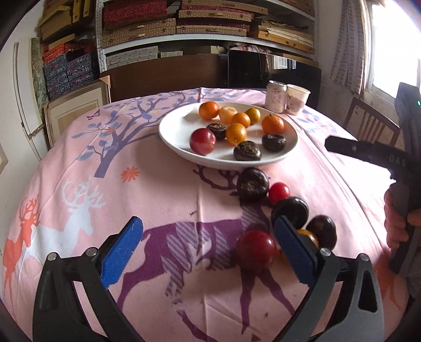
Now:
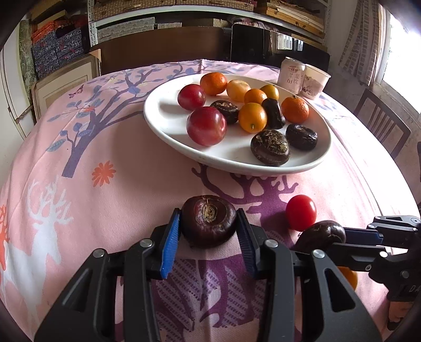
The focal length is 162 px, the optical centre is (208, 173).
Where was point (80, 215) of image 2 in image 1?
[112, 200]
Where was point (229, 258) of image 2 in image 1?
[217, 222]
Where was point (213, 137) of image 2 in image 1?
[207, 148]
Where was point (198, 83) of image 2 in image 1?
[197, 110]
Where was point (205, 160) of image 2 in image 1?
[201, 162]
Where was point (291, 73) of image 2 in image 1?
[274, 94]
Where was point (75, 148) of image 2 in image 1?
[103, 158]
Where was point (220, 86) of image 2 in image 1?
[213, 113]
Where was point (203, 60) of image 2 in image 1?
[202, 89]
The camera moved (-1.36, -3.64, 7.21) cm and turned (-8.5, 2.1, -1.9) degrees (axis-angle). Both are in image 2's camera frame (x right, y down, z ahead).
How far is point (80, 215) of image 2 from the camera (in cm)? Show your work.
Match in image 1: (112, 200)
Lens distortion: too large to triangulate
Depth ≈ 11.8 cm
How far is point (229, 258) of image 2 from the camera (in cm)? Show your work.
Match in image 1: (217, 222)
Lens distortion: too large to triangulate
Depth ≈ 11.0 cm
